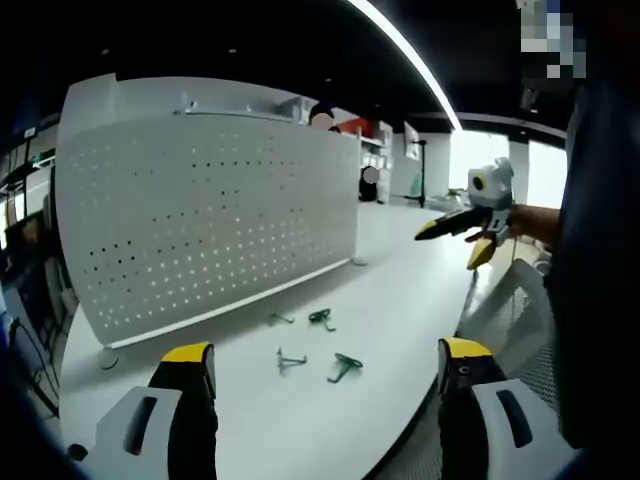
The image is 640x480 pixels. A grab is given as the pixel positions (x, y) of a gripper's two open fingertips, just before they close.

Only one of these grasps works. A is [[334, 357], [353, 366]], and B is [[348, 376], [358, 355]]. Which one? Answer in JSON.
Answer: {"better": "B", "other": "finger_hits_object"}

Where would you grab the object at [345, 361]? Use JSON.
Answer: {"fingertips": [[327, 370], [363, 354]]}

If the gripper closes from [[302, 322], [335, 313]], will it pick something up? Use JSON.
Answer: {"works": true}

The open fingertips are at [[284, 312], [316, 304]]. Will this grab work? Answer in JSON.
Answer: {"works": false, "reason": "misses"}

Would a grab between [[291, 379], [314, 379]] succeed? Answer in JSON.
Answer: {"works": false, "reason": "misses"}

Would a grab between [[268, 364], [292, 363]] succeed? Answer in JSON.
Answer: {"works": true}

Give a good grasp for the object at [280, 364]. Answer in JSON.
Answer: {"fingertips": [[270, 361], [290, 359]]}

